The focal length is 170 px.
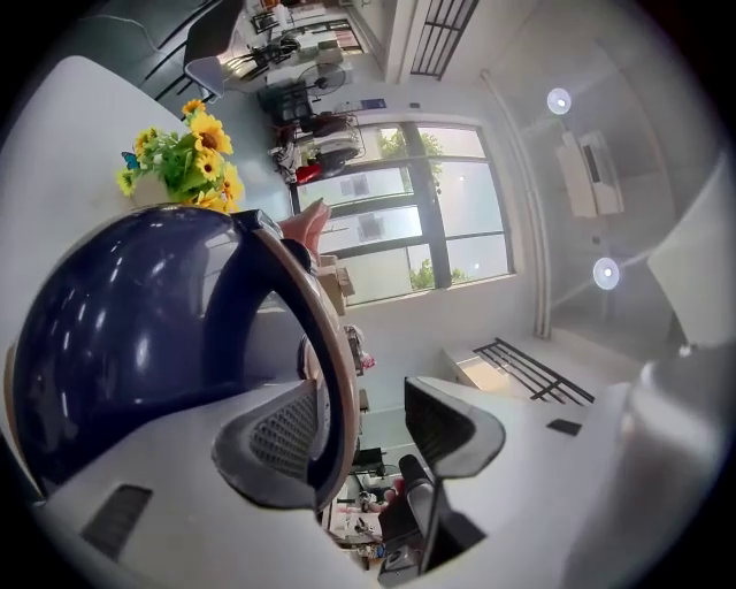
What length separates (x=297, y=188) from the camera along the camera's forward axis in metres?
2.93

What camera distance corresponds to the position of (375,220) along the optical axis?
3.07m

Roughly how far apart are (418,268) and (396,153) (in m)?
2.36

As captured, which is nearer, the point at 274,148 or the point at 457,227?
the point at 274,148

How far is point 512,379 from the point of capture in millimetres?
2066

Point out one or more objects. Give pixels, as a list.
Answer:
- handle (329, 344)

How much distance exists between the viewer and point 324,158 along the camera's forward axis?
2.35 meters

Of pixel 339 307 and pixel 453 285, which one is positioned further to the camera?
pixel 453 285

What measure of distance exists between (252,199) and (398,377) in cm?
376.6

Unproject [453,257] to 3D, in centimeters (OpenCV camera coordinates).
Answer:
(177.0, -76.2, 319.3)

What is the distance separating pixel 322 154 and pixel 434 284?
10.016ft

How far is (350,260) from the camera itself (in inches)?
125.68

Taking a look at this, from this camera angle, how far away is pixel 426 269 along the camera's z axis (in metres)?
3.24

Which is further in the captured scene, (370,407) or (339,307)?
(370,407)

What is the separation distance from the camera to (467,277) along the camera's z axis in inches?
127.94

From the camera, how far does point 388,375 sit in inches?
126.54

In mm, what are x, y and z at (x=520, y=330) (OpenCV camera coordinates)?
(3486, 795, 3084)

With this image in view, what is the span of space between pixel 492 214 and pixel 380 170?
2572mm
